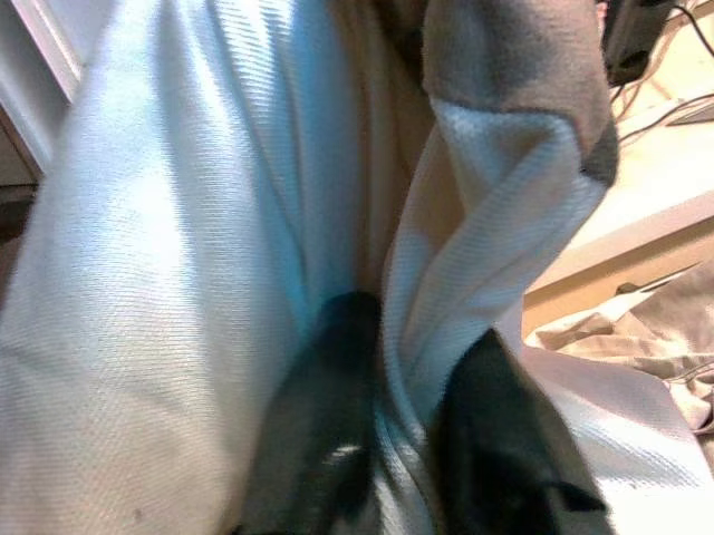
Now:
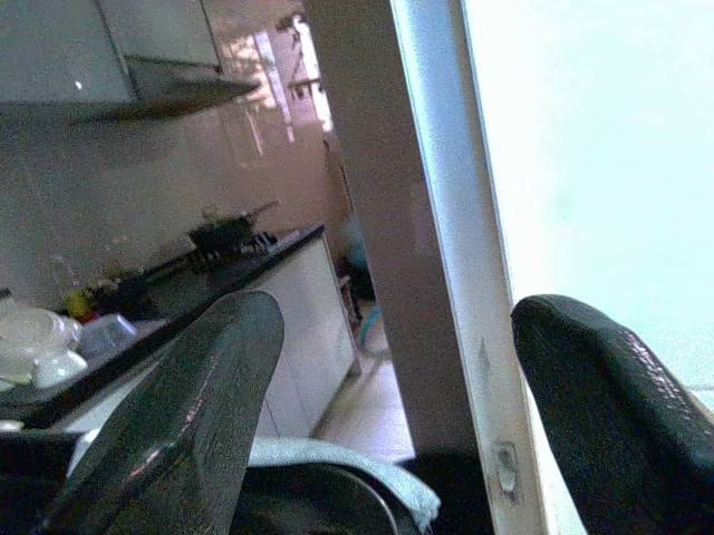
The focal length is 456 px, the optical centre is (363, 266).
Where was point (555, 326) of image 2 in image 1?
on the gripper
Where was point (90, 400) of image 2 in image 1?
out of view
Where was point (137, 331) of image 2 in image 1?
out of view
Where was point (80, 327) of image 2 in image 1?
out of view
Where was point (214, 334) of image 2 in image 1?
on the gripper
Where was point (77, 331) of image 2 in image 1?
out of view
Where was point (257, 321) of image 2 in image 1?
on the gripper
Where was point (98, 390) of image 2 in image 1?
out of view
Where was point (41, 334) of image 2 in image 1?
out of view
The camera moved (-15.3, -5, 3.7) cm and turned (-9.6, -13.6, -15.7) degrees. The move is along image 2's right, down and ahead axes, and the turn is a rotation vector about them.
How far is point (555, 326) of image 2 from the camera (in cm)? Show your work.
In image 1: it moves with the camera, so can't triangulate
Depth ≈ 8.2 cm
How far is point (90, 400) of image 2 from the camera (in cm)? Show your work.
In image 1: out of view, so can't triangulate
Depth ≈ 80.0 cm
